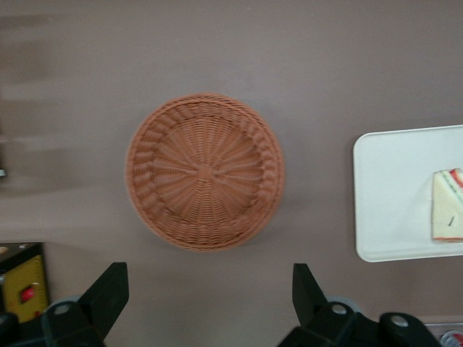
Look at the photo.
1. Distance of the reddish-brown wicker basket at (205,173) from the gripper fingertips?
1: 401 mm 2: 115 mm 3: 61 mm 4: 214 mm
1
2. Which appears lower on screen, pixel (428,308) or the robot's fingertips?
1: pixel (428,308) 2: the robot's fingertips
1
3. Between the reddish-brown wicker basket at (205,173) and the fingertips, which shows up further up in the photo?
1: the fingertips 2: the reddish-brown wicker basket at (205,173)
2
